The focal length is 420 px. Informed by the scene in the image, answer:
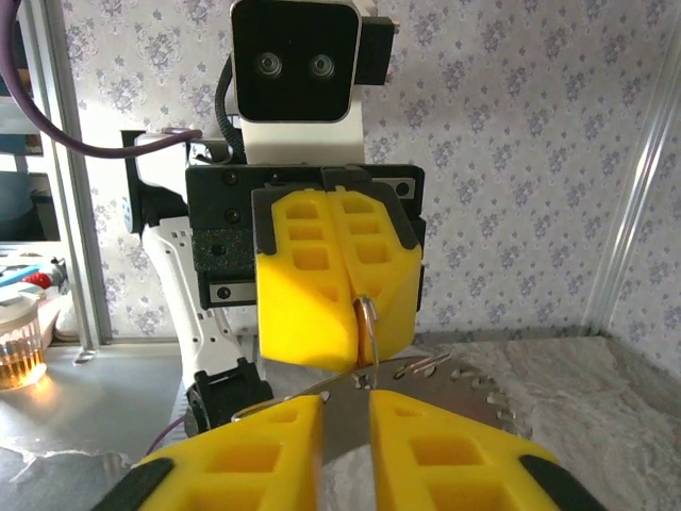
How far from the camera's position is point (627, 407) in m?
0.66

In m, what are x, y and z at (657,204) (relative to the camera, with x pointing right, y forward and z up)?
(0.609, 0.795, 0.099)

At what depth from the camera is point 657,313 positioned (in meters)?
0.79

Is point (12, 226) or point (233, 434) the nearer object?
point (233, 434)

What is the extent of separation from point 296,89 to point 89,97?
61.9cm

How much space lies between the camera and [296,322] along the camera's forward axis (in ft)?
0.38

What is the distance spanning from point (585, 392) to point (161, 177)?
0.72 m

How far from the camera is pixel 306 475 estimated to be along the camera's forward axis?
6.6 cm

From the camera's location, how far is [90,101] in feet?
2.03

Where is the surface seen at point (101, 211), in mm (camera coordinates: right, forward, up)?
(-395, 678, 73)

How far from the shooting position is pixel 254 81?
5.69 inches

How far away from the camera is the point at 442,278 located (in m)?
0.83

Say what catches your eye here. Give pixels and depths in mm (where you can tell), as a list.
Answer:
- flat silver blade [347,413]: 109 mm
- keyring [368,317]

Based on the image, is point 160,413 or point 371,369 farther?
point 160,413

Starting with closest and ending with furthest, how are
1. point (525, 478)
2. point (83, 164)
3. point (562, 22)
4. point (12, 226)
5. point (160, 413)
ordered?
point (525, 478) → point (160, 413) → point (83, 164) → point (562, 22) → point (12, 226)

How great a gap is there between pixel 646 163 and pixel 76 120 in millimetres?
1000

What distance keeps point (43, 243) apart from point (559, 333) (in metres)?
1.32

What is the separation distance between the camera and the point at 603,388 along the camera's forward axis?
706 mm
